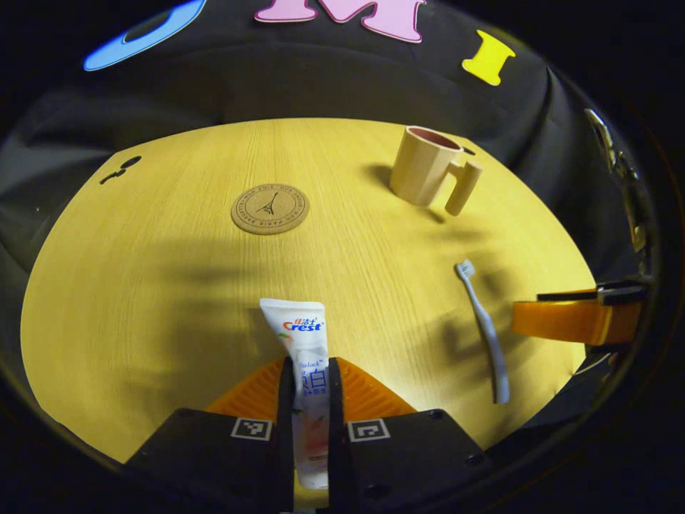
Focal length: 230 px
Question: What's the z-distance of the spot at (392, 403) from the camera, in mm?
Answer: 84 millimeters.

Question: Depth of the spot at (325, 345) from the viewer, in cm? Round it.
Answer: 13 centimeters.

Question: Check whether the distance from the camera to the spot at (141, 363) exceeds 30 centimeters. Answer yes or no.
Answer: No.

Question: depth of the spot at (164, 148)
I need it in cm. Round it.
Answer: 32 centimeters.

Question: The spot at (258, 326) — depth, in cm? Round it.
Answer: 17 centimeters.

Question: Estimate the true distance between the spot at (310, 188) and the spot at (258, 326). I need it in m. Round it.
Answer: 0.21 meters.

